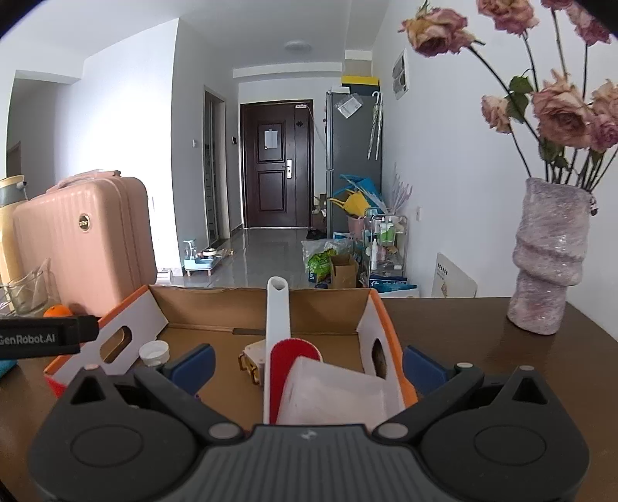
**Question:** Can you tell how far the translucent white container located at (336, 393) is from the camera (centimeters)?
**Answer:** approx. 19.1 centimeters

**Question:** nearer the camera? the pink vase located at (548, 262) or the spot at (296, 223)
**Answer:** the pink vase located at (548, 262)

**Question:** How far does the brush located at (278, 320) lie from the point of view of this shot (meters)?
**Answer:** approx. 0.307 meters

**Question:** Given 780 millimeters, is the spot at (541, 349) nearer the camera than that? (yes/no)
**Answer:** yes

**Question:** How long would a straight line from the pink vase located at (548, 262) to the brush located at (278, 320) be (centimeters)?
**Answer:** approx. 39.0 centimeters

